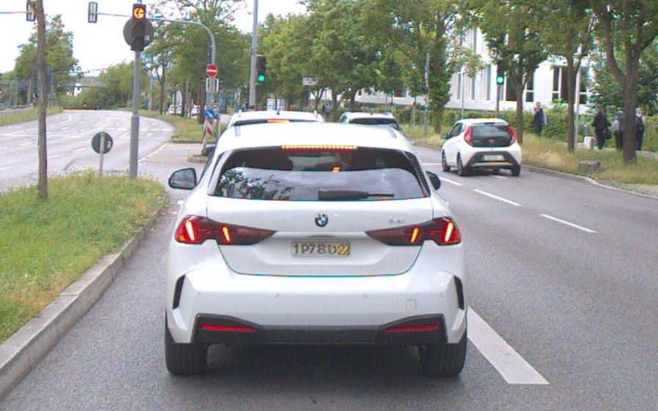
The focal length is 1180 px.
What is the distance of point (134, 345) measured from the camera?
8023 millimetres

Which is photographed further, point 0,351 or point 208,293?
point 0,351

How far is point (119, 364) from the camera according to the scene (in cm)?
734

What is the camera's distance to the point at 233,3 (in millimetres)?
76030

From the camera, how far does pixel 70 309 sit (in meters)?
8.56

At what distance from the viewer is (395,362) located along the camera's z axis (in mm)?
6581

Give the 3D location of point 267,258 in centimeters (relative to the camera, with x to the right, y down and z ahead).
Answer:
(-34, 27, 649)

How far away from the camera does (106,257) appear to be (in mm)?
11476

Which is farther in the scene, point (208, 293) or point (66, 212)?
point (66, 212)

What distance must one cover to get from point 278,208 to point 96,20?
5284 centimetres

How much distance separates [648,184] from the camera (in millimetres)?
26998

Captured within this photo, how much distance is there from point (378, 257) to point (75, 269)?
420 cm

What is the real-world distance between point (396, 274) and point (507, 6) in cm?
3225

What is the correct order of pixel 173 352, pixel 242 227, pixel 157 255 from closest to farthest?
pixel 242 227
pixel 173 352
pixel 157 255

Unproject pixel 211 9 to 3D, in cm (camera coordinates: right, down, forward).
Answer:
(-653, -1037, 6497)

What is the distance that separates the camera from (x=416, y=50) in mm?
64600

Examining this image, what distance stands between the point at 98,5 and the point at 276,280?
5316 centimetres

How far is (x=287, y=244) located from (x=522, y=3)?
33.6 m

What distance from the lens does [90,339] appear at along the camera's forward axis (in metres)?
8.23

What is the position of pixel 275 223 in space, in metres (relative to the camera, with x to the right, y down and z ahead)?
(-0.29, 0.09, 6.46)

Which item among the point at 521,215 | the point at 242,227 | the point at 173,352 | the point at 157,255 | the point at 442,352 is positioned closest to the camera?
the point at 242,227

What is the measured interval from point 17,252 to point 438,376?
538 cm

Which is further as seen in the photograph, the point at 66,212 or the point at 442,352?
the point at 66,212
